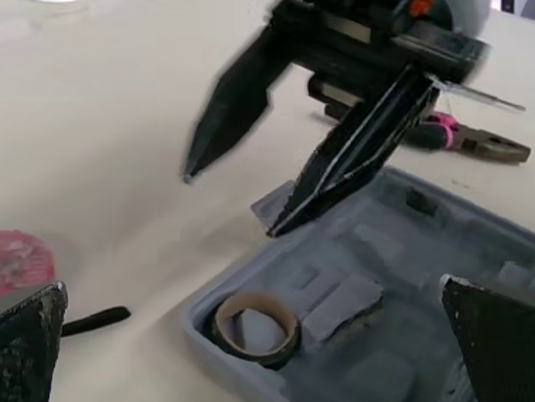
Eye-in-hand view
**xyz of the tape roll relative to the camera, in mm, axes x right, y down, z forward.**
(24, 27, 252)

